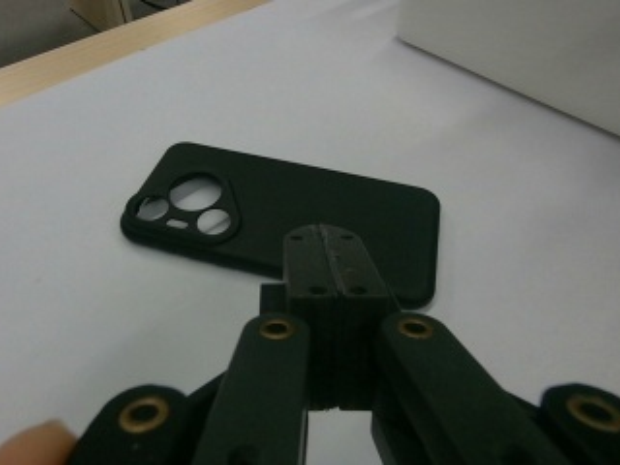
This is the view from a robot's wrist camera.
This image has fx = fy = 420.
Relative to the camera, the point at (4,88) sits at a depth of 0.335 m.
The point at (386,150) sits 0.281 m from the camera.
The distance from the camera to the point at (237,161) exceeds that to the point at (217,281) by 0.044 m.
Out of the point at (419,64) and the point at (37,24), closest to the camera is the point at (419,64).
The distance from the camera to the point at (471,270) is 0.223 m.
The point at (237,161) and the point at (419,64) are 0.193 m apart.
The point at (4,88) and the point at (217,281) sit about 0.286 m from each other.
